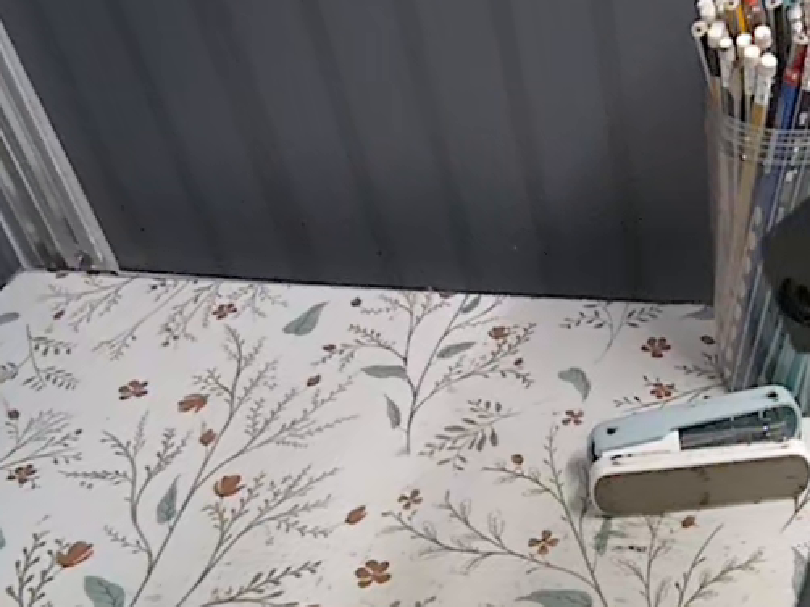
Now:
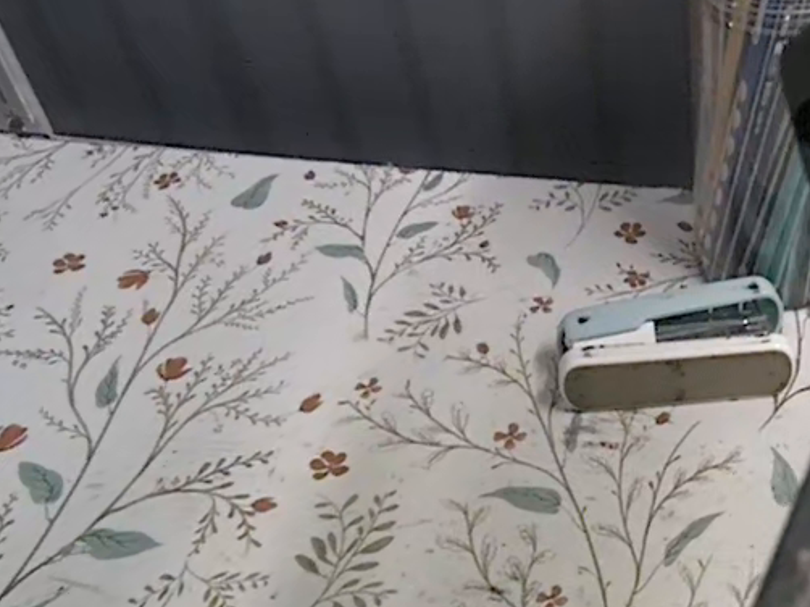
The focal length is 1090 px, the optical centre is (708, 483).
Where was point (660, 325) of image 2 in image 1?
[685, 433]
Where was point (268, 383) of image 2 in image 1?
[316, 497]
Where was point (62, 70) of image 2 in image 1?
[129, 211]
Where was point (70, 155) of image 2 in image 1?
[135, 290]
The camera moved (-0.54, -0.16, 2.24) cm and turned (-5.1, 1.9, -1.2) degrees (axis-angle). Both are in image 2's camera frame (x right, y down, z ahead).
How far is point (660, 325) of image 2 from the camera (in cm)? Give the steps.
Match in image 1: (685, 433)
Lens distortion: small, but non-square pixels can throw off triangulation
Depth by eye ≈ 49.2 cm
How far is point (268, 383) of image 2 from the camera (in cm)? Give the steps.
Match in image 1: (316, 497)
Lens distortion: small
Corrected for the turn = (316, 497) rotated by (5.1, -1.9, 1.2) degrees = (274, 391)
Parallax in y = 391 − 383 = 8 px, too small to triangulate
Depth by eye ≈ 51.1 cm
